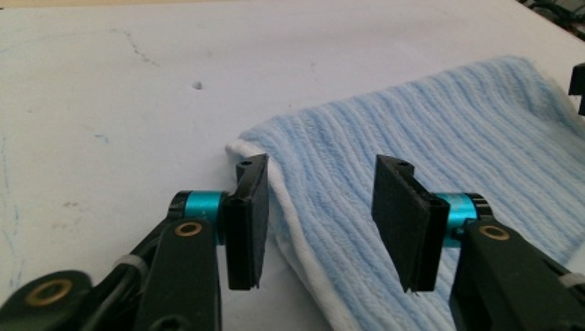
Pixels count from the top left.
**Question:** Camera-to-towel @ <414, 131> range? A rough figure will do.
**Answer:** 187 millimeters.

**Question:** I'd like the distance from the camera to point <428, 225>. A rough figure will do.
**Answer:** 72 millimeters.

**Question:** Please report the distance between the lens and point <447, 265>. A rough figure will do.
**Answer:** 128 millimeters.

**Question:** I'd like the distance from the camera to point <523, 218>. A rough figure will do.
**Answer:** 169 millimeters.

